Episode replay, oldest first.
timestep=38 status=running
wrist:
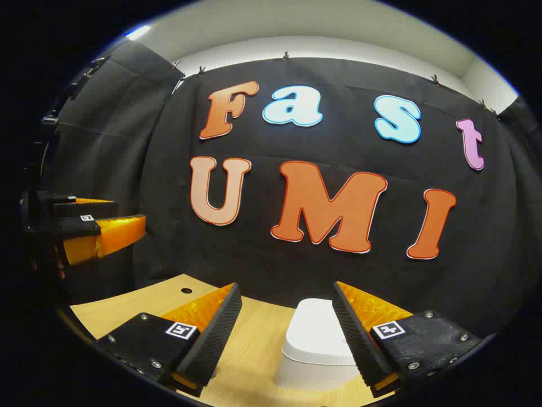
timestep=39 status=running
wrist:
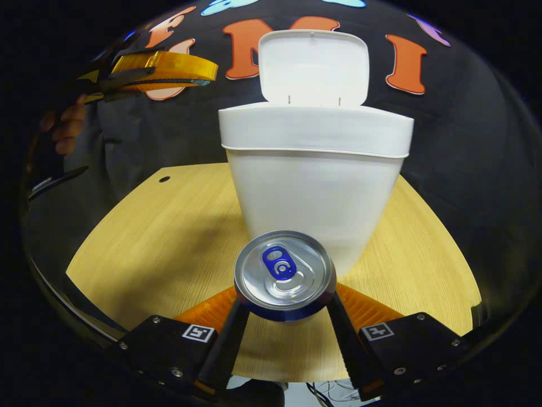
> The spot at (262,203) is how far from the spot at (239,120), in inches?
4.0
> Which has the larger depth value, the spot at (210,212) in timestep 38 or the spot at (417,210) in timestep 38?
spot at (210,212) in timestep 38
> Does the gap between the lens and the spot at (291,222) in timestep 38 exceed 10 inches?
yes
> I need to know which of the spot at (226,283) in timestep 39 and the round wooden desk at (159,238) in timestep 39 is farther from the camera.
round wooden desk at (159,238) in timestep 39
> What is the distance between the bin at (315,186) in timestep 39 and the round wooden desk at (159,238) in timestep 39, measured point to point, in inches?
15.3
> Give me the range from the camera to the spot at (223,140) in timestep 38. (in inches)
26.5
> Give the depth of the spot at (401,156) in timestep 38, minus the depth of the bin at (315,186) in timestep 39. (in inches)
11.6
